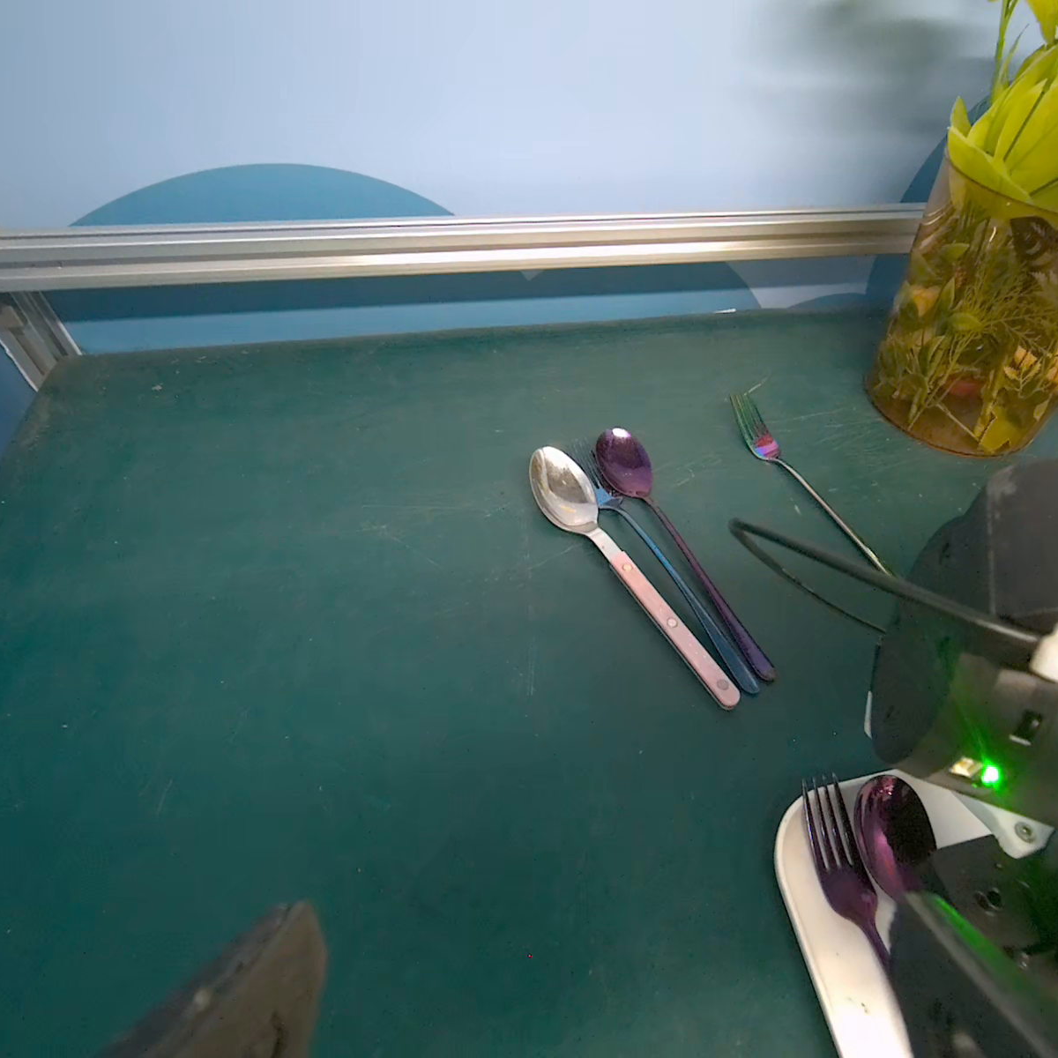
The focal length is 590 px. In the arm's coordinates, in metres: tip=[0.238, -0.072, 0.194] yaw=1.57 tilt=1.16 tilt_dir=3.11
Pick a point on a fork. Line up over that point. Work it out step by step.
Fork: at (755, 431)
Going straight down, the gripper lands at: (579, 1013)
Gap right in the picture ≈ 0.127 m
Gap up in the picture ≈ 0.344 m
Picture right, in the arm's axes = (cos(yaw), sin(yaw)) = (cos(1.57), sin(1.57)) = (0.001, 1.000)
Picture up, in the arm's axes = (-sin(yaw), cos(yaw)) = (-1.000, 0.001)
Move = gap right × picture right + gap up × picture up = 0.127 × (0.001, 1.000) + 0.344 × (-1.000, 0.001) = (-0.344, 0.127) m
Goal = tip + move = (0.238, -0.072) + (-0.344, 0.127) = (-0.106, 0.055) m
Distance to move = √((-0.344)² + 0.127²) = 0.367 m
Lined up before the move (within 0.02 m)? 0.367 ≥ 0.02, so no
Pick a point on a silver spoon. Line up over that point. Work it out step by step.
Silver spoon: at (561, 487)
Going straight down, the gripper lands at: (579, 1013)
Gap right in the picture ≈ -0.020 m
Gap up in the picture ≈ 0.264 m
Picture right, in the arm's axes = (cos(yaw), sin(yaw)) = (cos(1.57), sin(1.57)) = (0.001, 1.000)
Picture up, in the arm's axes = (-sin(yaw), cos(yaw)) = (-1.000, 0.001)
Move = gap right × picture right + gap up × picture up = -0.020 × (0.001, 1.000) + 0.264 × (-1.000, 0.001) = (-0.264, -0.020) m
Goal = tip + move = (0.238, -0.072) + (-0.264, -0.020) = (-0.026, -0.092) m
Distance to move = √((-0.264)² + (-0.020)²) = 0.265 m
Lined up before the move (within 0.02 m)? 0.265 ≥ 0.02, so no
